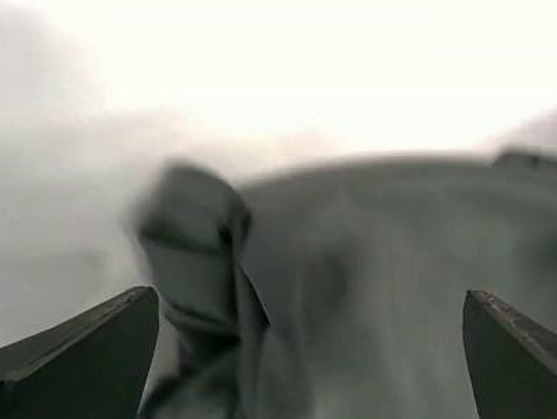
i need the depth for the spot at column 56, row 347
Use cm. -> 10.3 centimeters
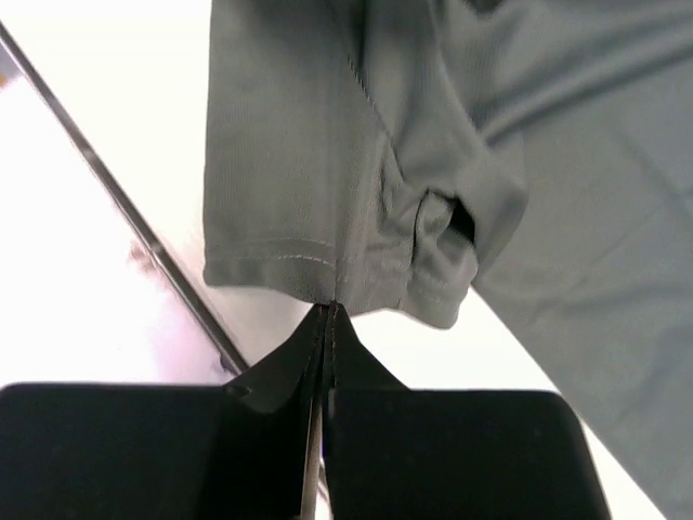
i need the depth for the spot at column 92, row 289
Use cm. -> 20.3 centimeters
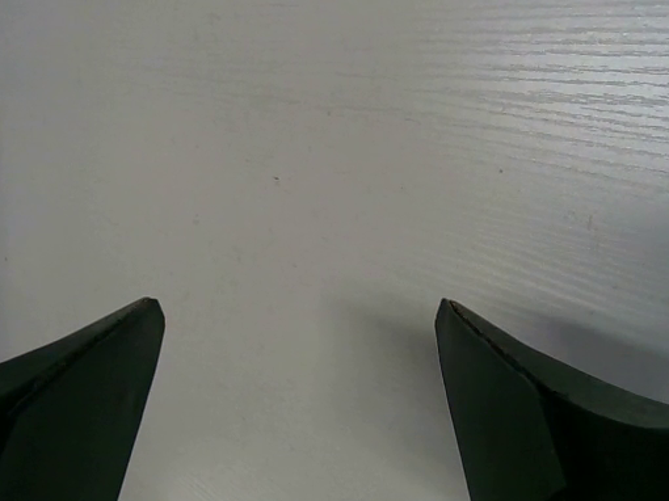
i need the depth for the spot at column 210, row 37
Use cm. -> 29.0 centimeters
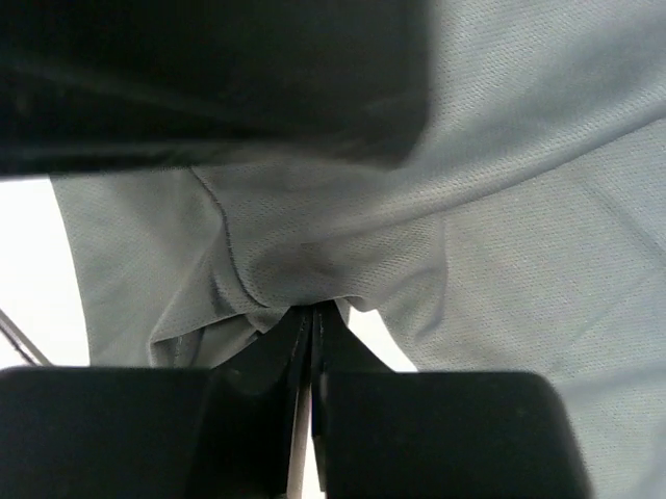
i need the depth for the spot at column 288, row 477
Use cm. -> 7.1 centimeters
